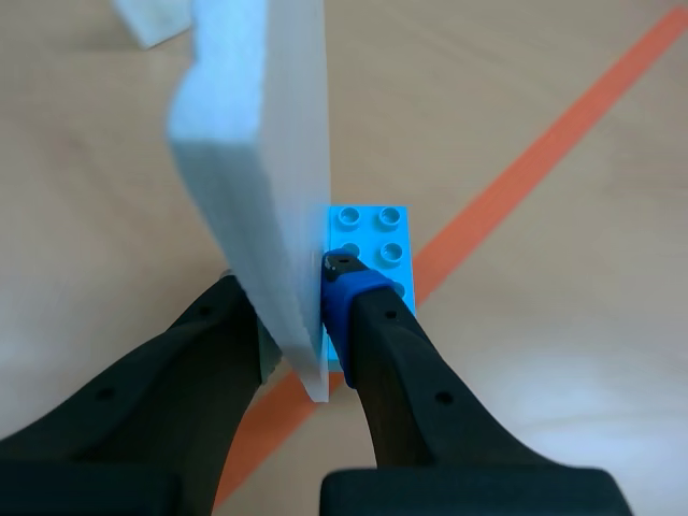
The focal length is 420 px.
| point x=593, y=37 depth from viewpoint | 334 mm |
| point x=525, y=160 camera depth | 264 mm |
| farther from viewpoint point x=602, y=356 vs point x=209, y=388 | Point x=602, y=356 |
